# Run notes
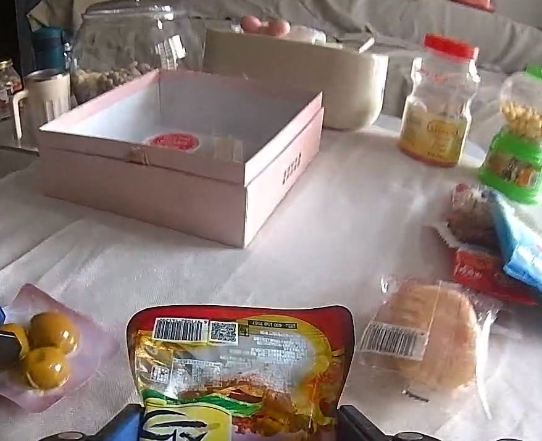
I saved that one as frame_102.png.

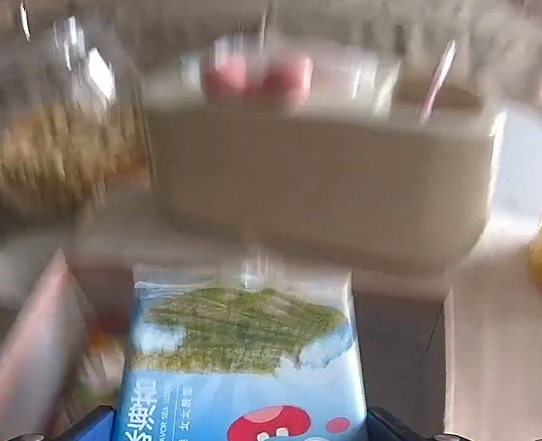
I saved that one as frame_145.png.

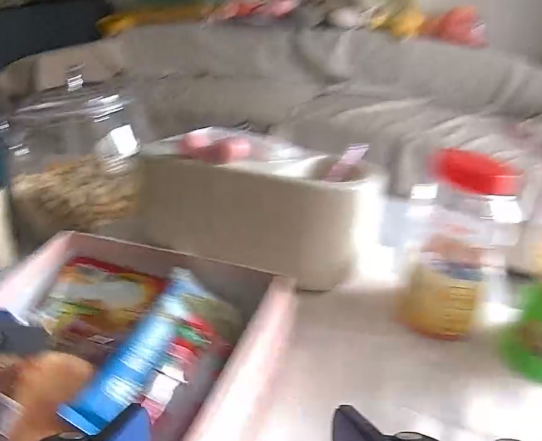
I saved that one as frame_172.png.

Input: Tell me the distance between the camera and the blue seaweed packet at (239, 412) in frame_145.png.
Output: 117 mm
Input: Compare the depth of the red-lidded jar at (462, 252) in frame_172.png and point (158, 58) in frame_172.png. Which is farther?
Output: point (158, 58) in frame_172.png
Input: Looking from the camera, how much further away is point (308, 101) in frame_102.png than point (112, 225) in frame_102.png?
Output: 113 mm
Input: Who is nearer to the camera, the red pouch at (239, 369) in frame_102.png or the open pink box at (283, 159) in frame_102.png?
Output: the red pouch
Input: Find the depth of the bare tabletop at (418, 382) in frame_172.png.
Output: 318 mm
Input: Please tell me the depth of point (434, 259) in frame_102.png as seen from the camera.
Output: 350 mm
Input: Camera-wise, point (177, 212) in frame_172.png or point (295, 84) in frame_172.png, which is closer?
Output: point (177, 212) in frame_172.png
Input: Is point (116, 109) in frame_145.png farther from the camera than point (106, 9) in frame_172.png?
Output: no
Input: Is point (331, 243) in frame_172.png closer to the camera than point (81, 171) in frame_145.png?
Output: yes
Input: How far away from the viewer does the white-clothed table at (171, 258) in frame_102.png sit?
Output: 321 mm
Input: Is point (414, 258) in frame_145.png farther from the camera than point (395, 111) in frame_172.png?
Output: no
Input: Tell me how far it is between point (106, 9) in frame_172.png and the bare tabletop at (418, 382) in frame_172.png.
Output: 2702 mm
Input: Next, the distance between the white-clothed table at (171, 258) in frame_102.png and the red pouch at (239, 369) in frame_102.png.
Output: 197 mm
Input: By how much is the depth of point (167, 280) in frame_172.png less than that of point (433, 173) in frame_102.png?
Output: 143 mm
